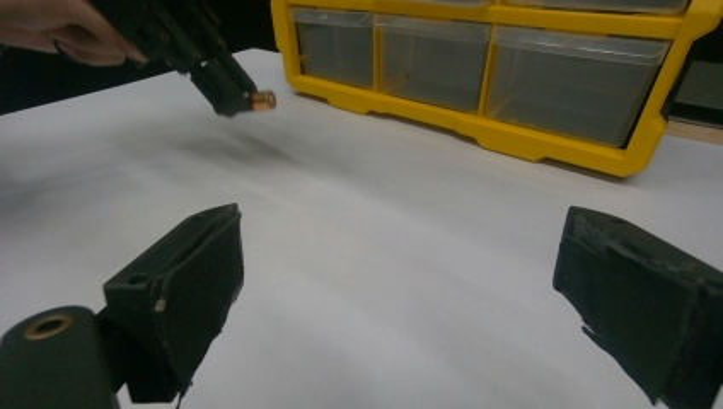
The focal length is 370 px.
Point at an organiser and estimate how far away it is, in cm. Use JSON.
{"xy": [543, 77], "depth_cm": 29.9}
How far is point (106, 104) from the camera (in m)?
0.486
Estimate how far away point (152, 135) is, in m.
0.405
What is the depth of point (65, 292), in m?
0.231
